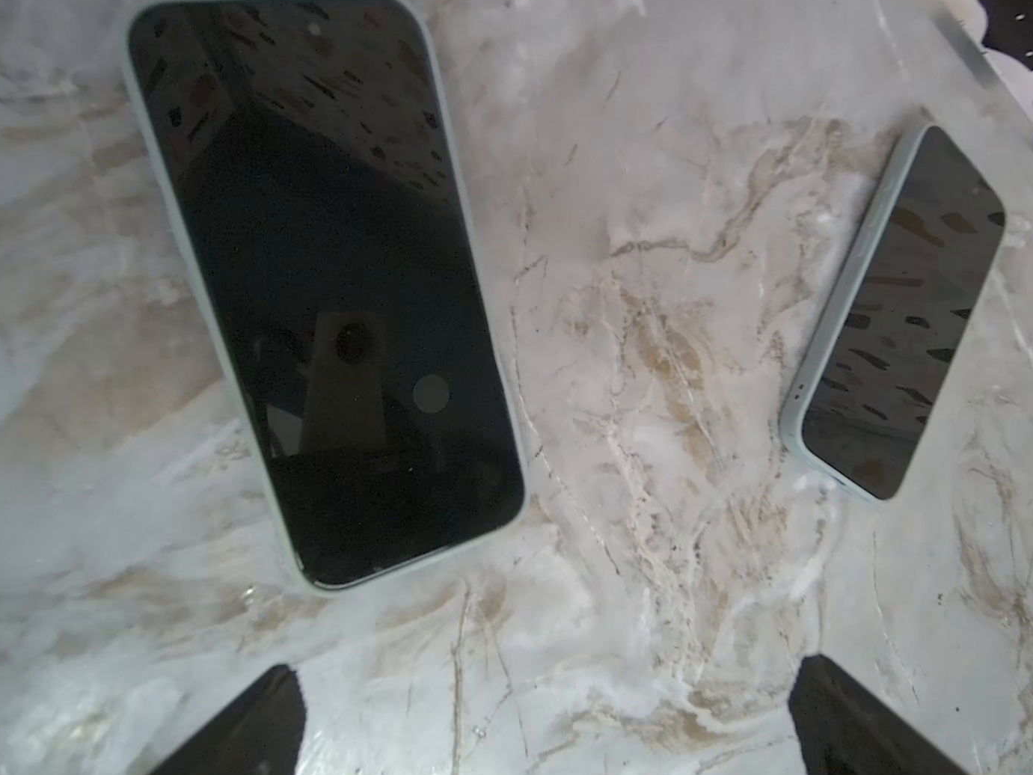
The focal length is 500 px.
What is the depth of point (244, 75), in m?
0.125
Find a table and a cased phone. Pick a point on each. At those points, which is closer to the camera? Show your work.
Table: at (653, 556), depth ≈ 19.6 cm
Cased phone: at (328, 285), depth ≈ 13.6 cm
Comparison: 13.6 < 19.6
Answer: cased phone
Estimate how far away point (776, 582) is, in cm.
22.1
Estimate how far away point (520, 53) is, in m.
0.162
